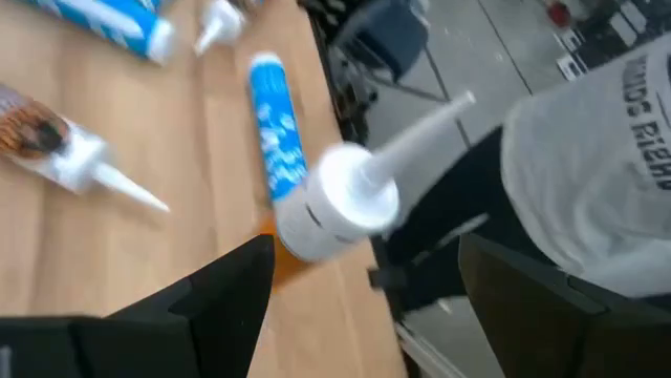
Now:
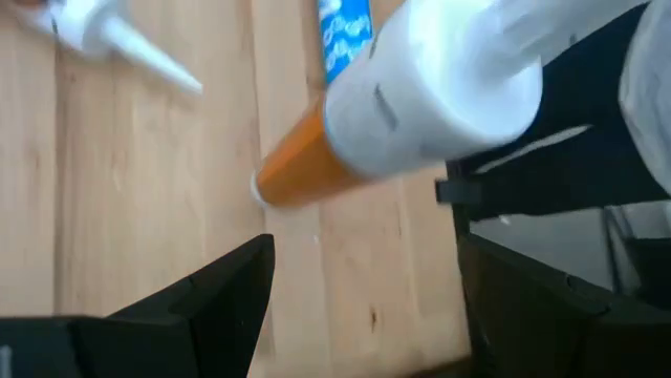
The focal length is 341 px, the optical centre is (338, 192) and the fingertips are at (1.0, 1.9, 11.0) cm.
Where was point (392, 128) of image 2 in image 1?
[318, 227]
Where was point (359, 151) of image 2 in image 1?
[300, 244]
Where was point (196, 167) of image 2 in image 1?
[162, 275]
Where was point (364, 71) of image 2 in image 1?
[300, 196]
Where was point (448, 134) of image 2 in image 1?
[348, 228]
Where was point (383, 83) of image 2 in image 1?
[311, 203]
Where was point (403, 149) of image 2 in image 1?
[326, 239]
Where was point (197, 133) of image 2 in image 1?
[164, 246]
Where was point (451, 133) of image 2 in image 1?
[349, 227]
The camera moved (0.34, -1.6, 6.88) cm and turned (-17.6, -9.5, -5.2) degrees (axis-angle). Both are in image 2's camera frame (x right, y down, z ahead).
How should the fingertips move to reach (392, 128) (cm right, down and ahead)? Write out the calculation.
In image 1: (318, 227)
Lens distortion: small
Corrected for the turn = (318, 227) rotated by (17.6, 9.5, 5.2) degrees = (377, 122)
Parallax in x = 377 − 392 = -15 px
Pixels from centre = 377 − 338 = 39 px
Depth = (focal length × move right − pixels from centre × move ahead) ÷ parallax = (341 × 0.34 − 39 × 6.88) ÷ (-15) = (115.94 − 268.32) ÷ (-15) = -152.38 ÷ (-15) = 10.2 cm
Right of the camera = (x − centre x) × depth ÷ focal length = (392 − 338) × 10.2 ÷ 341 = 1.6 cm
Down from the camera = (y − centre y) × depth ÷ focal length = (128 − 192) × 10.2 ÷ 341 = -1.9 cm
From the fingertips = (right, down, depth) − fingertips = (1.6, -1.9, 10.2) − (1.0, 1.9, 11.0) = (0.6, -3.8, -0.8) cm
Between the fingers? no
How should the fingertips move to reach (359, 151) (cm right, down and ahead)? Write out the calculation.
In image 1: (300, 244)
Lens distortion: small
Corrected for the turn = (300, 244) rotated by (17.6, 9.5, 5.2) degrees = (357, 137)
Parallax in y = 137 − 151 = -14 px
Pixels from centre = 137 − 192 = -55 px
Depth = (focal length × move down − pixels from centre × move ahead) ÷ parallax = (341 × (-1.6) − (-55) × 6.88) ÷ (-14) = (-545.6 − (-378.4)) ÷ (-14) = -167.2 ÷ (-14) = 11.9 cm
Right of the camera = (x − centre x) × depth ÷ focal length = (359 − 338) × 11.9 ÷ 341 = 0.7 cm
Down from the camera = (y − centre y) × depth ÷ focal length = (151 − 192) × 11.9 ÷ 341 = -1.4 cm
From the fingertips = (right, down, depth) − fingertips = (0.7, -1.4, 11.9) − (1.0, 1.9, 11.0) = (-0.3, -3.3, 0.9) cm
Between the fingers? no
